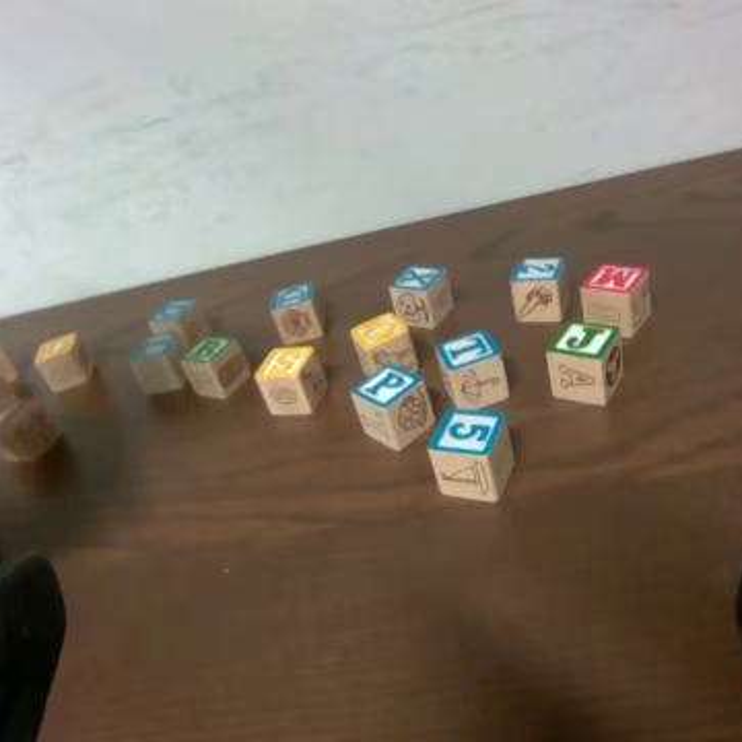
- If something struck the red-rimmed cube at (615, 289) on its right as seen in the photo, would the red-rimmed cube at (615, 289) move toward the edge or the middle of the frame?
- The middle.
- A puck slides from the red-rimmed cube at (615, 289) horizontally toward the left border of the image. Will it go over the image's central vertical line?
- Yes.
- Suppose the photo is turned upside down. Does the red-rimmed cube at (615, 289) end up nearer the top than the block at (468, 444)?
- No.
